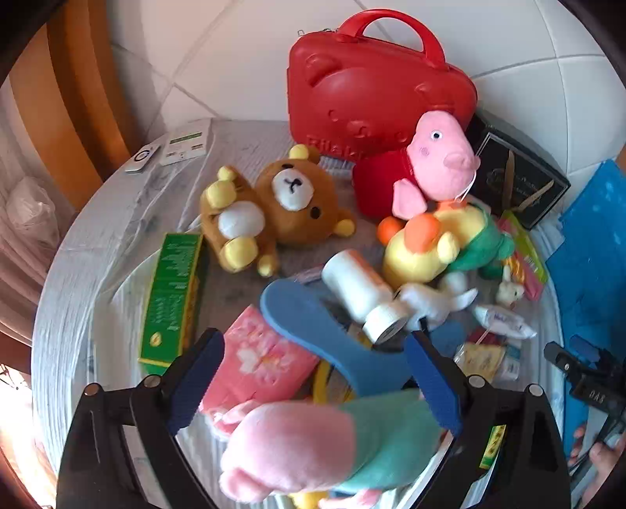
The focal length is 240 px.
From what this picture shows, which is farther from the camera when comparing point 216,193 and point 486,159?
point 486,159

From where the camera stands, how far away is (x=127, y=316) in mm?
243

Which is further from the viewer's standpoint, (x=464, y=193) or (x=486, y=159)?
(x=486, y=159)

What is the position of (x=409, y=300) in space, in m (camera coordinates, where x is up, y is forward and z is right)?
(-0.038, 0.238, 0.103)

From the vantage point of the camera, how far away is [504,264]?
0.293 meters

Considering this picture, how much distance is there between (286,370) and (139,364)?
7.57 inches

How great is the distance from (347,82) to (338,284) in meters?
0.277

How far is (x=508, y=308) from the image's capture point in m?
0.271

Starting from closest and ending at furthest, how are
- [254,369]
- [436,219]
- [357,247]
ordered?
[254,369], [436,219], [357,247]

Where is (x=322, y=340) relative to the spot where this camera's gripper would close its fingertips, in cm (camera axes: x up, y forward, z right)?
(-3.1, 7.4, 1.0)

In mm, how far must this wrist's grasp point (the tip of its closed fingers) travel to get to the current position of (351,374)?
94

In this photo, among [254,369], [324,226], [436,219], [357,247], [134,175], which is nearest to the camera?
[254,369]

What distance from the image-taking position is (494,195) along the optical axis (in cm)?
35.8

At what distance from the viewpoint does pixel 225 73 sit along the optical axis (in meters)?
0.381

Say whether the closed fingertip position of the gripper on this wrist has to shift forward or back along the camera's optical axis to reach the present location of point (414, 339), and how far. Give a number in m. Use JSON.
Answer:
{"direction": "back", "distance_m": 0.029}

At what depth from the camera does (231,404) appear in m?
0.179

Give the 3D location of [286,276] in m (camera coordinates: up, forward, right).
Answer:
(-0.014, 0.287, -0.030)

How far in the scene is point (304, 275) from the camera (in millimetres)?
288

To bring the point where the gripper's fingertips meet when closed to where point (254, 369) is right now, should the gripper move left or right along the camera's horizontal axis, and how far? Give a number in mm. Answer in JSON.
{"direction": "left", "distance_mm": 49}

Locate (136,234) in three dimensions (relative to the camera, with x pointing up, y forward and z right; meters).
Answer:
(0.046, 0.297, -0.269)

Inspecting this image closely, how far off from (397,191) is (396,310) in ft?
0.470

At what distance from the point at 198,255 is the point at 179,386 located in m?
0.201

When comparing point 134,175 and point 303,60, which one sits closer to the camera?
point 303,60

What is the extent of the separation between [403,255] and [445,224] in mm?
64

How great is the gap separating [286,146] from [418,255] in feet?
1.087

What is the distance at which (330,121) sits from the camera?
330 millimetres

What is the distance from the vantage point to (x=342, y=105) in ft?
0.972
